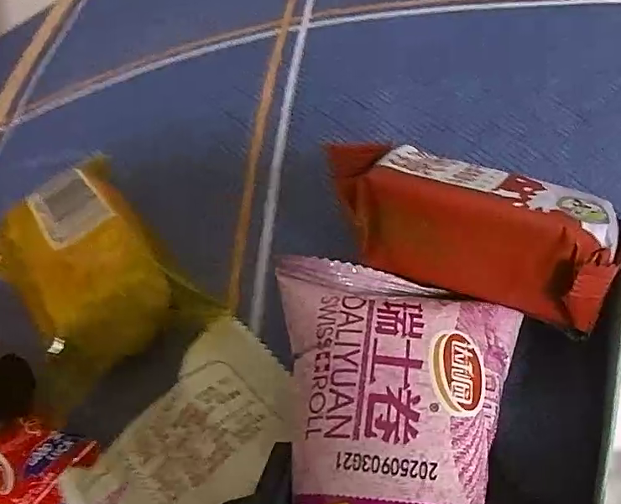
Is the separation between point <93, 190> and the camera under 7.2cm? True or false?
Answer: False.
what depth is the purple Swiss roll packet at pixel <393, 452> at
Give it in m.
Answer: Roughly 0.093m from the viewpoint.
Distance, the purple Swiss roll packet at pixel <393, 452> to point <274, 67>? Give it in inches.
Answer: 6.8in or so.
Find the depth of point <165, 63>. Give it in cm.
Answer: 24.6cm, roughly.
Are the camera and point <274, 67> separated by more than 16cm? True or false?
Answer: True.
